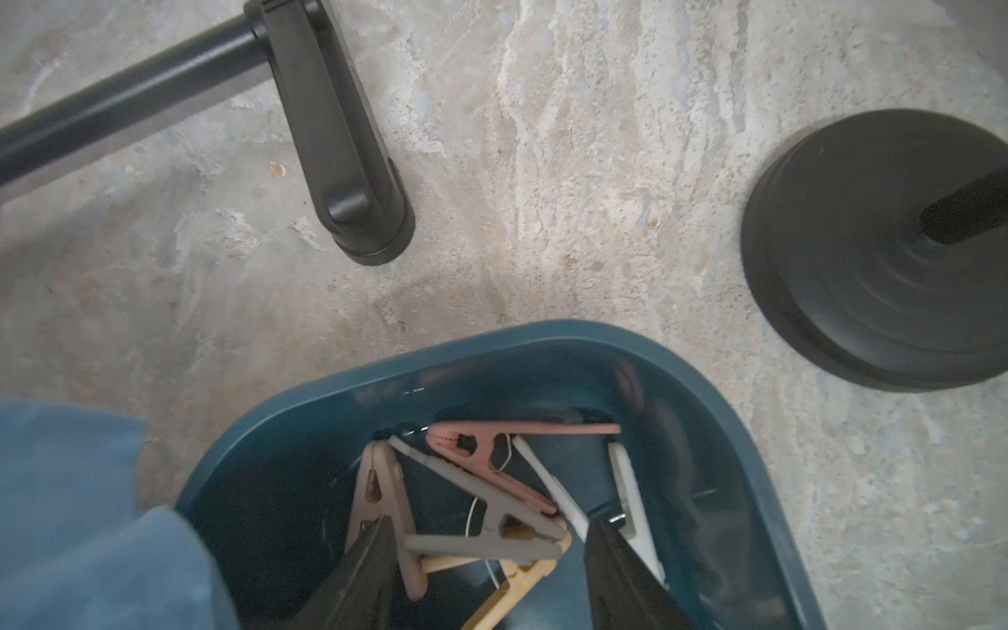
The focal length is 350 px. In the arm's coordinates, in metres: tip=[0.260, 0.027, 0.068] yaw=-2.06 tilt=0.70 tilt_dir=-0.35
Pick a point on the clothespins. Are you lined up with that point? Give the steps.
Clothespins: pixel (492, 492)
Spot straight below the gripper: (502, 503)
Offset right in the picture ≈ -0.004 m
Offset up in the picture ≈ 0.003 m
Picture right, in the arm's axes = (cos(yaw), sin(yaw)) = (cos(-2.06), sin(-2.06)) = (-0.470, -0.883)
Picture up, in the arm's axes = (-sin(yaw), cos(yaw)) = (0.883, -0.470)
Move = offset right × picture right + offset up × picture up = -0.004 × (-0.470, -0.883) + 0.003 × (0.883, -0.470) = (0.005, 0.002) m
Goal = tip + move = (0.260, 0.027) + (0.005, 0.002) = (0.265, 0.029) m
Distance to move = √(0.005² + 0.002²) = 0.005 m
Lined up (within 0.02 m)? 0.005 < 0.02, so yes
